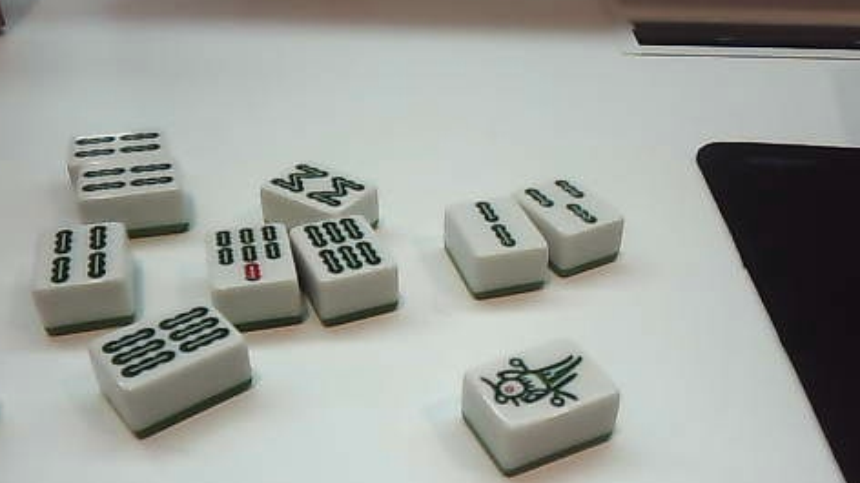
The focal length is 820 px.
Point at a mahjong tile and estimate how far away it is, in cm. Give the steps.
Position in the image: (540, 403)
Endpoints: (472, 429), (606, 377)
Size in pixels = √((606 − 472)² + (429 − 377)²) = 144 px
True size ≈ 4.7 cm
Distance = focal length × true size / size in pixels = 820 × 4.7 / 144 = 26.8 cm
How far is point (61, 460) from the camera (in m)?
0.267
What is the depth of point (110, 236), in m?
0.332
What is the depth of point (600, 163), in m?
0.442
